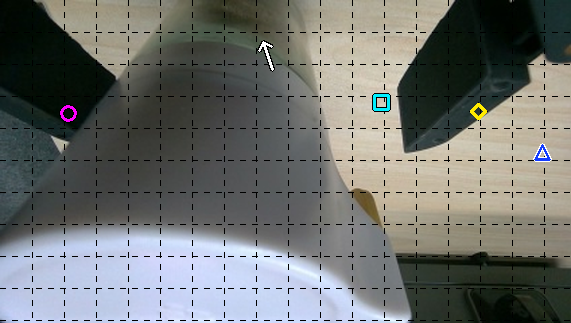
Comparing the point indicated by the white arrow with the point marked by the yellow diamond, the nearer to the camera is the point marked by the yellow diamond.
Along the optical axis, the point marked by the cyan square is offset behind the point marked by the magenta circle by 14.3 cm.
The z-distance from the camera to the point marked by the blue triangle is 25.6 cm.
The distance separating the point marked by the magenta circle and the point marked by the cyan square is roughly 19.2 cm.
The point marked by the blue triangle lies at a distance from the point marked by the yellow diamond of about 26.3 cm.
